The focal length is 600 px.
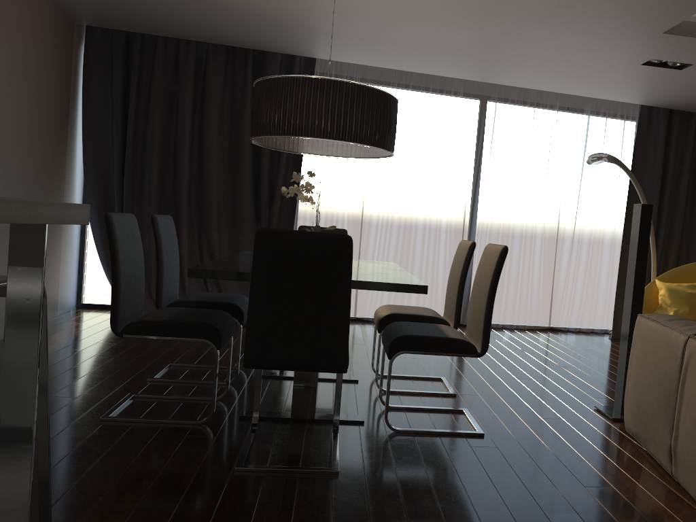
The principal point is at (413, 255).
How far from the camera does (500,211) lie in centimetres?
644

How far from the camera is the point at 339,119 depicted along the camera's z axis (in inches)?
117

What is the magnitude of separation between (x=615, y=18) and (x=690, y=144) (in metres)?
3.10

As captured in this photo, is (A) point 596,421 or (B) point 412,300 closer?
(A) point 596,421

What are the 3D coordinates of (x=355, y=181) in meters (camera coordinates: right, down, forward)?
(-0.60, -0.75, 6.09)

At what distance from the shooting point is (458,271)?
3763 millimetres

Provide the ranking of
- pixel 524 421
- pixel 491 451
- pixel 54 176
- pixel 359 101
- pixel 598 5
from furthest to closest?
pixel 54 176 → pixel 598 5 → pixel 524 421 → pixel 359 101 → pixel 491 451

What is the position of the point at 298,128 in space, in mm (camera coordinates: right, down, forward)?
(-571, -631, 2971)

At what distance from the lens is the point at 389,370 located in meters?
2.93

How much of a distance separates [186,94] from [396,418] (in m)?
3.81

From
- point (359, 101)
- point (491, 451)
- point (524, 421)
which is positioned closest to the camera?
point (491, 451)

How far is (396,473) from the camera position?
246cm

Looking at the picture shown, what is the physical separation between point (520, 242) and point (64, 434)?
4.84m

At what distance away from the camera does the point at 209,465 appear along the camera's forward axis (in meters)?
2.38

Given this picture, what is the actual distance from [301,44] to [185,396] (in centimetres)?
322

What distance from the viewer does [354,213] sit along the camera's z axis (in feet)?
20.1

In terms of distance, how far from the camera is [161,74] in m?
5.43

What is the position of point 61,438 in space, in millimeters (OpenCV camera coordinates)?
(-1491, 774, 2530)

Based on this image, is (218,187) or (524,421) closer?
(524,421)

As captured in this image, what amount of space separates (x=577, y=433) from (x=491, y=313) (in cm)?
84

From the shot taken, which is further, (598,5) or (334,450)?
(598,5)

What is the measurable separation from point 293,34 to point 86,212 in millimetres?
4058

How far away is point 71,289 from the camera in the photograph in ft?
17.9
